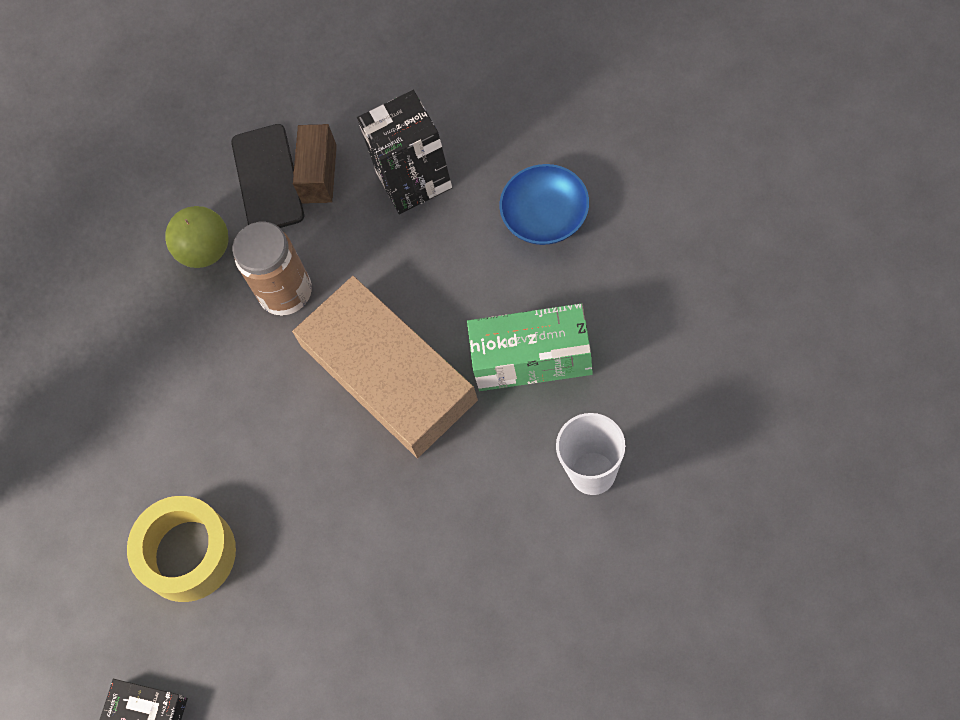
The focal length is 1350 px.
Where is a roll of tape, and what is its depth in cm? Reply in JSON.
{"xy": [154, 532], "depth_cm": 153.0}
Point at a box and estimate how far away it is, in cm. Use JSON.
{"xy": [386, 366], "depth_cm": 155.3}
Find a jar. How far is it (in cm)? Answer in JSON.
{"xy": [272, 268], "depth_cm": 153.3}
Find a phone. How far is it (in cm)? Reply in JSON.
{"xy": [267, 176], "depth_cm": 171.1}
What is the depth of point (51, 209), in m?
1.736
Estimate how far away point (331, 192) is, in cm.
169.0
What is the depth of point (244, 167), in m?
1.720
